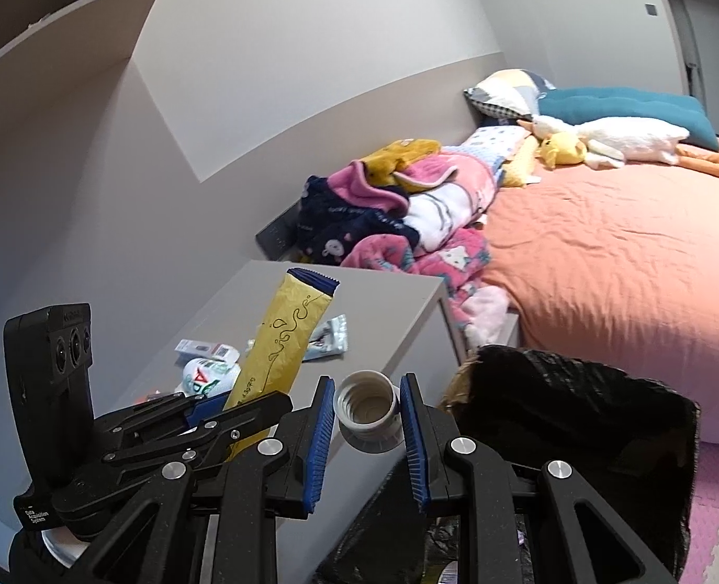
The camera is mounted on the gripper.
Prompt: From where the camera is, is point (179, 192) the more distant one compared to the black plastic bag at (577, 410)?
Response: Yes

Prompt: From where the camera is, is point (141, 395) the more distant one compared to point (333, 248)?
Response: No

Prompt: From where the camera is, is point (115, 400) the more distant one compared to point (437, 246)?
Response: No

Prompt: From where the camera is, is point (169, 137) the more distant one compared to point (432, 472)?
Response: Yes

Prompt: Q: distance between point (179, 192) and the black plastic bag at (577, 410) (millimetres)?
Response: Straight-line distance, point (179, 192) to the black plastic bag at (577, 410): 779 mm.

